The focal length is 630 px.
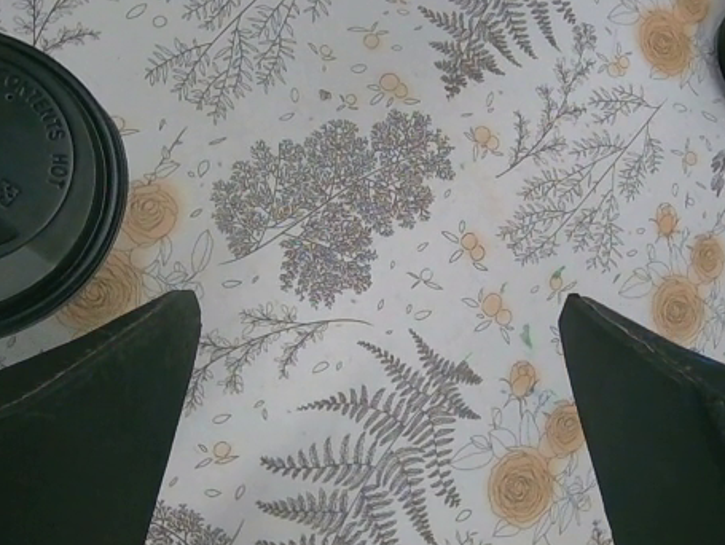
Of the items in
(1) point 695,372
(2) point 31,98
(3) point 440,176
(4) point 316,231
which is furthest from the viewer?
(3) point 440,176

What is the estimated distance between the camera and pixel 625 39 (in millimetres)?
379

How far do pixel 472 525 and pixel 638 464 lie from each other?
0.24 meters

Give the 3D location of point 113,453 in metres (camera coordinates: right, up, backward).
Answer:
(-0.042, -0.030, -0.109)

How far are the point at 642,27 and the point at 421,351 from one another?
25.4 centimetres

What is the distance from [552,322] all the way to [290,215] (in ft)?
0.52

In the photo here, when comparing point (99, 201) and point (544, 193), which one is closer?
point (99, 201)

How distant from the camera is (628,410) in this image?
0.364 feet

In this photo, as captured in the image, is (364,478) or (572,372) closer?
(572,372)

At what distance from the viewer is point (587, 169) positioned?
1.194 ft

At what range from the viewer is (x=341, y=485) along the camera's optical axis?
0.31 metres

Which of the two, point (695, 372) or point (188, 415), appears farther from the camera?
point (188, 415)

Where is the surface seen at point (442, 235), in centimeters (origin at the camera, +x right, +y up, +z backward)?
(4.3, 2.0, -33.4)

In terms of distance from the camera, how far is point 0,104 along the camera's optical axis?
17.1 centimetres

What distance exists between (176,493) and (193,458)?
0.02 m

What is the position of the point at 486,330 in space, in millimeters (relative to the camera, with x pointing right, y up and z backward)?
(68, -31, -339)

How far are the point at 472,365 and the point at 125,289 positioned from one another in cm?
17.8

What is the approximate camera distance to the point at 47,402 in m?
0.09

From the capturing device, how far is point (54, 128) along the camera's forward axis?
174 millimetres

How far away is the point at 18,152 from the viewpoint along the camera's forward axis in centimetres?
17.2

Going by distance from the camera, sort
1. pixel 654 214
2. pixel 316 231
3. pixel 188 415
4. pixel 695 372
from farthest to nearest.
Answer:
1. pixel 654 214
2. pixel 316 231
3. pixel 188 415
4. pixel 695 372

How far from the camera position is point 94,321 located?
11.17 inches

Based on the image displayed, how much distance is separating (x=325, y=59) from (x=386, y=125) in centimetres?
4.6
